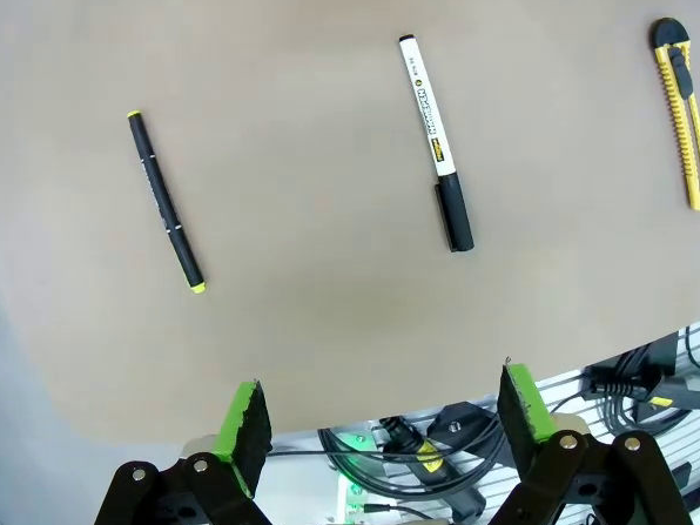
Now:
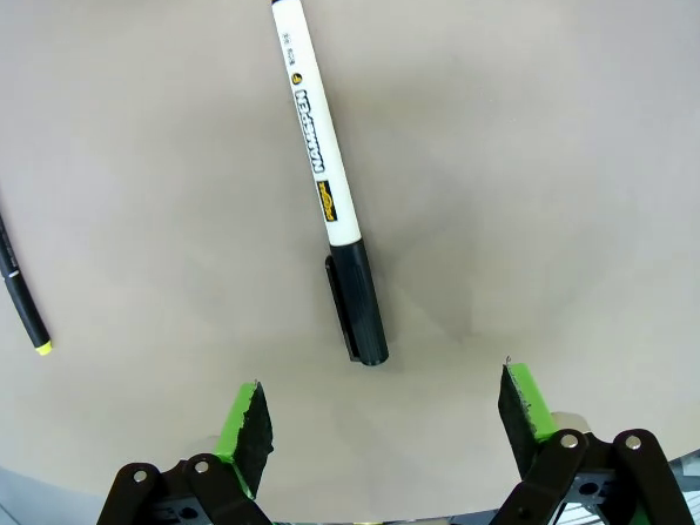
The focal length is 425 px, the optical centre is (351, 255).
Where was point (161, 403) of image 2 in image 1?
[305, 316]
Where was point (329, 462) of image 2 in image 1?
[432, 344]
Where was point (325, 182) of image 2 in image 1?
[436, 139]
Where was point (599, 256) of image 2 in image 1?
[587, 177]
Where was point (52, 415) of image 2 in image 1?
[185, 357]
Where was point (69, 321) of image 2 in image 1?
[229, 259]
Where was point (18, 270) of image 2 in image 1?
[180, 225]
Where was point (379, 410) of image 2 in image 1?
[467, 292]
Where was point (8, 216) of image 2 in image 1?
[175, 181]
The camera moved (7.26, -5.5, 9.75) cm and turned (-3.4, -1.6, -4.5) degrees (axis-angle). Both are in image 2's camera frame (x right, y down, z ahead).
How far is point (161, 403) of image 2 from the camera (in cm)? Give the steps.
Same point in image 1: (305, 316)
Lens distortion: too large to triangulate
Depth by eye ≈ 19.7 cm
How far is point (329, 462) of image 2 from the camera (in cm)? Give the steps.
Same point in image 1: (432, 344)
Lens distortion: too large to triangulate
Depth by eye ≈ 19.9 cm
